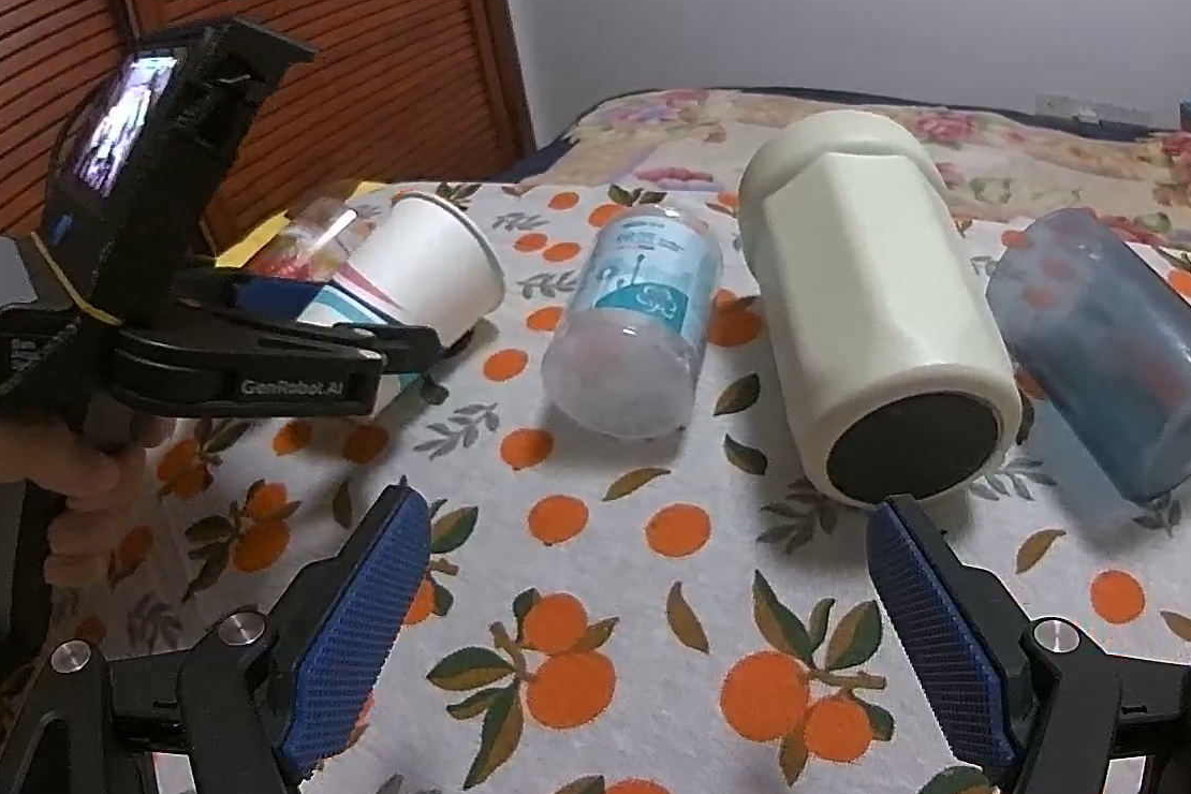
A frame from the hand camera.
Input: Should a rope on the blue tumbler be pulled leftwards to centre it in the frame?
Output: Yes
Input: Which horizontal direction in the image must a gripper holding the blue tumbler go to deliver it to the plastic bottle at [621, 365], right or left?
Output: Left
